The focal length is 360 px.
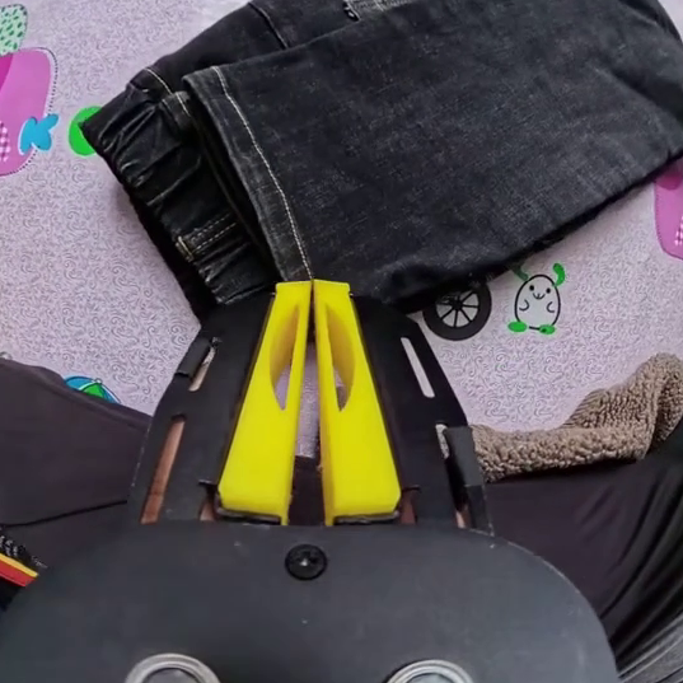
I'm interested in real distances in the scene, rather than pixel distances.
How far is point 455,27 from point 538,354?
0.727 feet

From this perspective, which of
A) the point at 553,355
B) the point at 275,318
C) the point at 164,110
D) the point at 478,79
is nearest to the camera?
the point at 275,318

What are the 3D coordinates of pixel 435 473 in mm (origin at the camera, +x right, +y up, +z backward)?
(20, -28, -72)

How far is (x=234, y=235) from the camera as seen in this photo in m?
0.165

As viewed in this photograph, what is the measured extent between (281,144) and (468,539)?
165mm

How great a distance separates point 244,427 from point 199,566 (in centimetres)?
3.3

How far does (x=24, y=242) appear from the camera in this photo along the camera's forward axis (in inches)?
7.07

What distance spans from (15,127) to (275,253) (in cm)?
23.2

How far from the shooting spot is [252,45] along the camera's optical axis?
0.485 feet

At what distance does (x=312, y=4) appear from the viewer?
147mm

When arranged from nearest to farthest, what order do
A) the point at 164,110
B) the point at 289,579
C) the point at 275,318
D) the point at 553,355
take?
the point at 289,579 < the point at 275,318 < the point at 164,110 < the point at 553,355

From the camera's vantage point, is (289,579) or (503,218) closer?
(289,579)

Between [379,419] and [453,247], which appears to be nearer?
[379,419]

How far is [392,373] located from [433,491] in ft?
0.104

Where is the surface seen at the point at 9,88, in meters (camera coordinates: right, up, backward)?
(-0.248, 0.184, -0.146)

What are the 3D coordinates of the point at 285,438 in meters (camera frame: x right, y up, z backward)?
(-0.012, -0.021, -0.076)

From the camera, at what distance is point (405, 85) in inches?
6.46

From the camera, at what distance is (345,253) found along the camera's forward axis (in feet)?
0.570

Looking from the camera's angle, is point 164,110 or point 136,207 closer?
point 164,110

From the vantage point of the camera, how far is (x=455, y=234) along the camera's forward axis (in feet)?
0.585

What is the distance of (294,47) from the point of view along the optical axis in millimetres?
143

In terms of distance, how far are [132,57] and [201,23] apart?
0.052 metres

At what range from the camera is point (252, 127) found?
0.459 ft
